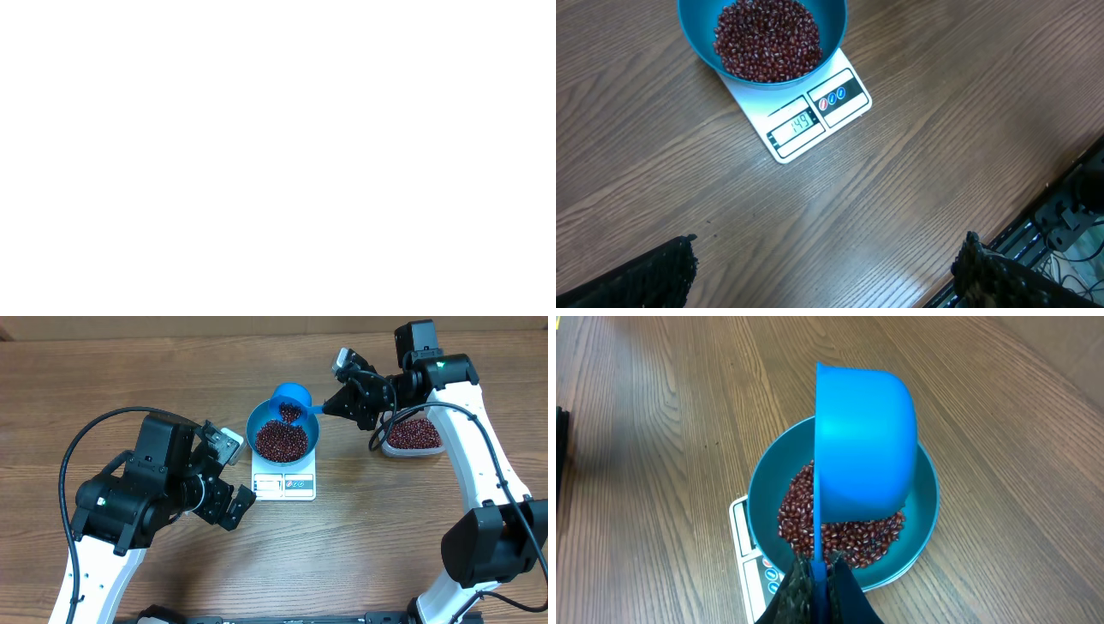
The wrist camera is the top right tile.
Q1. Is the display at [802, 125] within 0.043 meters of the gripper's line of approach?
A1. No

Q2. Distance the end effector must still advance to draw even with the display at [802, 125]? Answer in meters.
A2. 0.266

